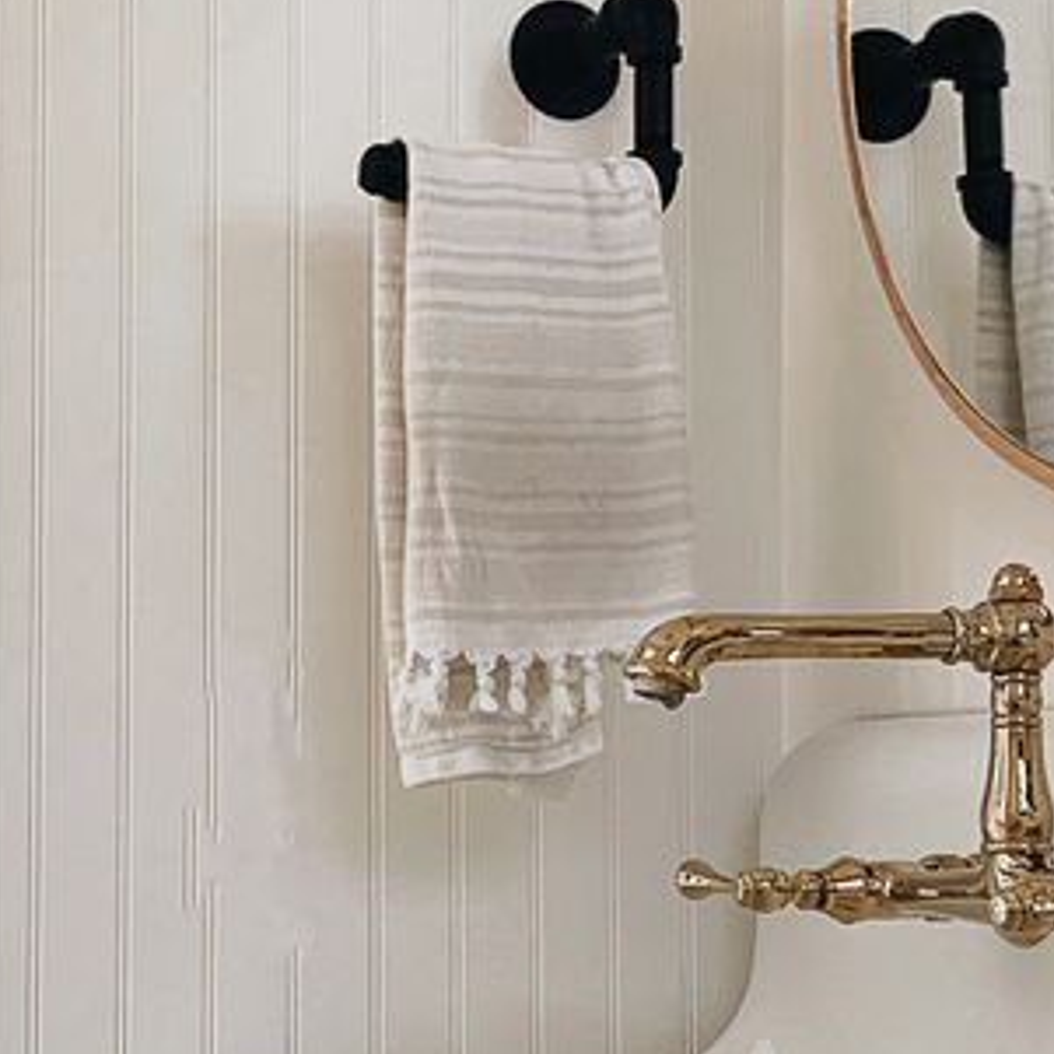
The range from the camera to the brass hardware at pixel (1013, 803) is 1.4 m.
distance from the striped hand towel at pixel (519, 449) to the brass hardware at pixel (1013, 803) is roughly 0.3 m
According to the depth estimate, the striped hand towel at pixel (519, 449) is 1.6 m from the camera.
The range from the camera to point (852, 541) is 1.7 m.
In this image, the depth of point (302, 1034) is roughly 1.6 m.
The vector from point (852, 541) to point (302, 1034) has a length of 0.3 m.
